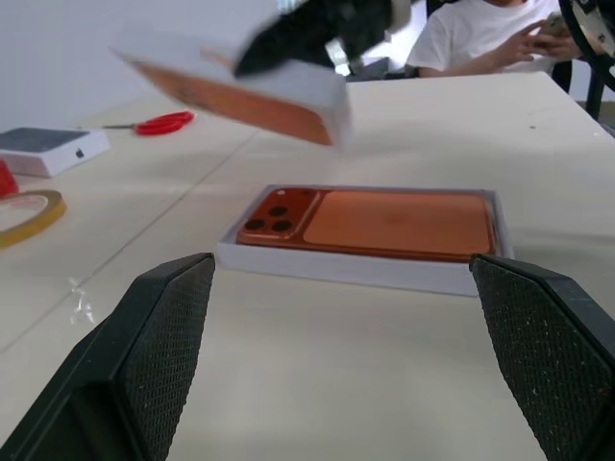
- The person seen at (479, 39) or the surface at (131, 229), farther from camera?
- the person seen at (479, 39)
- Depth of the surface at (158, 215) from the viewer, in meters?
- approximately 0.335 meters
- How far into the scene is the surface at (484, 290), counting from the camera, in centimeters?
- approximately 9.4 centimeters
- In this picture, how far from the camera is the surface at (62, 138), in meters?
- approximately 0.492 meters
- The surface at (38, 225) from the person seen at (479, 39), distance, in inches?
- approximately 44.7 inches
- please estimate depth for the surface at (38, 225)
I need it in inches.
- approximately 13.2 inches
